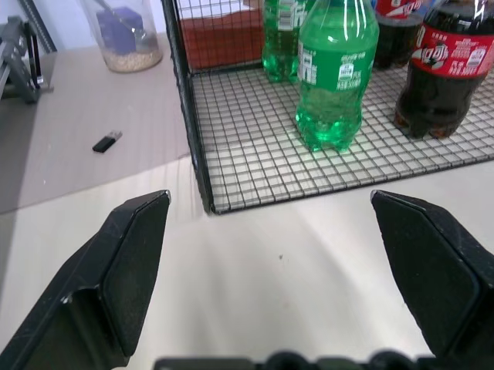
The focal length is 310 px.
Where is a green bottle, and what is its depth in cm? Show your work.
Pixel: (336, 73)
Edge pixels: (298, 73), (371, 76)
Size in the image = √((371 − 298)² + (76 − 73)²) = 73 px
True size ≈ 5.8 cm
Depth = focal length × true size ÷ size in the image = 310 × 5.8 ÷ 73 = 24.6 cm
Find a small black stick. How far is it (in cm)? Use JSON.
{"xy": [107, 141], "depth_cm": 31.7}
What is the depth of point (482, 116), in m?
0.30
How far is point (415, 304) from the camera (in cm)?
7.9
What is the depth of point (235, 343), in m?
0.17
